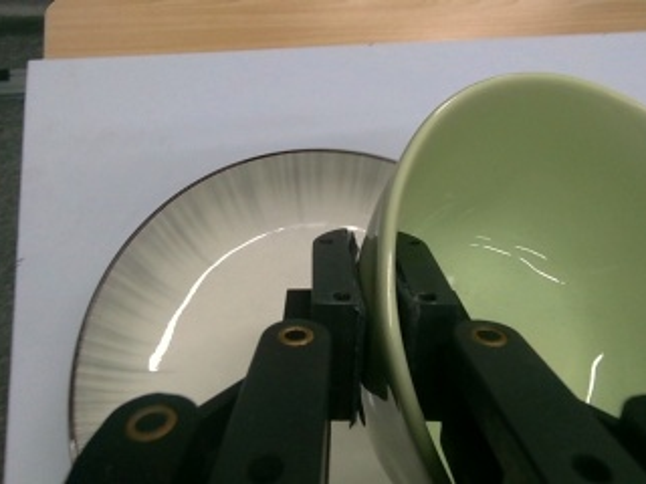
### What distance is the spot at pixel (23,31) from the camera at?
[A] 221 cm [B] 105 cm
B

### Distance from camera to the spot at pixel (7,188): does it exceed 45 cm?
[A] No [B] Yes
B

### What's the depth of the spot at pixel (41,23) in this frame?
[A] 44 cm [B] 108 cm [C] 69 cm [D] 168 cm
B

### Does the camera see the spot at pixel (513,81) from a shorter distance than the spot at pixel (443,406)?
[A] Yes [B] No
B

### Which lies at the greater depth: the spot at pixel (410,444) or the spot at pixel (311,172)?
[A] the spot at pixel (311,172) [B] the spot at pixel (410,444)
A

### Please determine how far apart the spot at pixel (23,31) and the spot at pixel (443,406) are.
[A] 134 cm [B] 68 cm [C] 35 cm
A

